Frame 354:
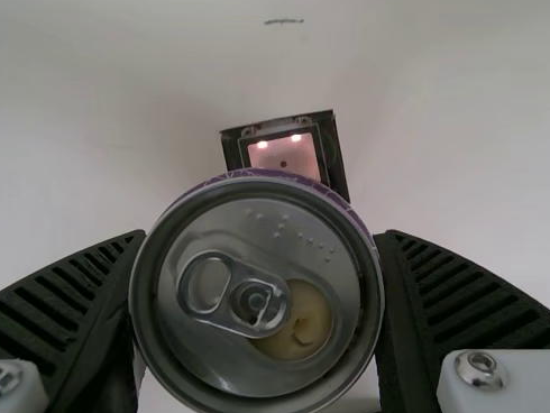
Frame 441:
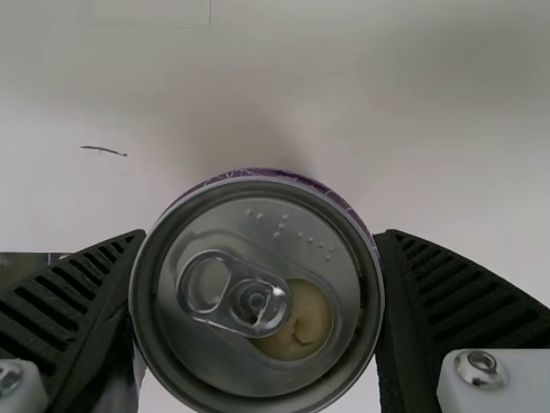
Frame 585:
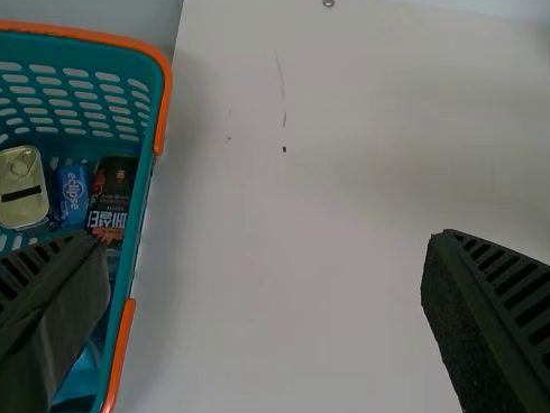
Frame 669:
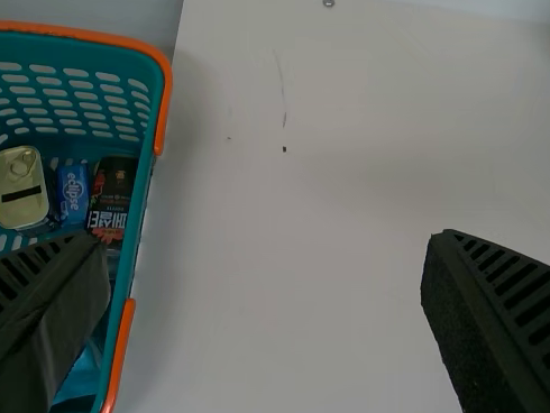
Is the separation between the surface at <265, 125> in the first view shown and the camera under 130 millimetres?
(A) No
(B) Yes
A
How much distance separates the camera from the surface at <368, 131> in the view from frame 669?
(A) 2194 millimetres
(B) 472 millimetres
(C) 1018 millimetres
B
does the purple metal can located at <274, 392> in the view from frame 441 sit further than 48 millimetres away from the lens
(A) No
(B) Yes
B
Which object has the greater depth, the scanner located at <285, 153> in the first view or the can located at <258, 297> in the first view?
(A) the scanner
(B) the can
A
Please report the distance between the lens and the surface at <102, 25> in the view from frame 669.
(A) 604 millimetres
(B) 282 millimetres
A
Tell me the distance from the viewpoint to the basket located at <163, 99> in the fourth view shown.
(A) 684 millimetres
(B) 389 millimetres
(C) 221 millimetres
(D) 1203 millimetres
B
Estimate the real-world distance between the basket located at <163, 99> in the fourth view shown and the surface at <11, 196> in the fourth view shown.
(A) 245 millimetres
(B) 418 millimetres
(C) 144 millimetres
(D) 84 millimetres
A
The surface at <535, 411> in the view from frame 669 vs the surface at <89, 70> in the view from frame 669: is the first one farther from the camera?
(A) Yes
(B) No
B
